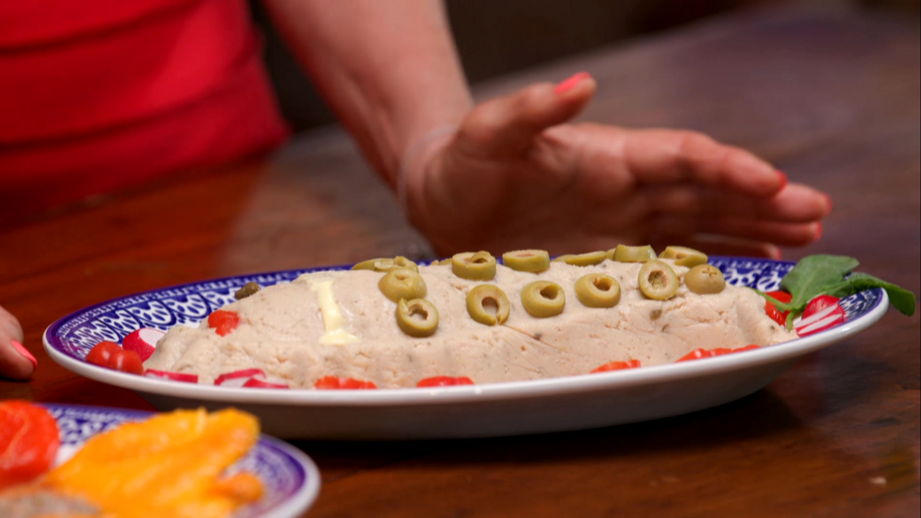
Query: Longest visible extent of the blue and white patterned plate located at (457,399)? Reply in plain English.
Result: 32.6 cm or so.
Query: Longest visible extent of the red pepper piece located at (714,352)? Reply in plain English.
Result: 3.4 cm or so.
Query: Taking depth into account, what's the distance between the red pepper piece located at (714,352) and the blue and white patterned plate located at (457,399)? Reply in plain English.
Result: They're about 12.8 cm apart.
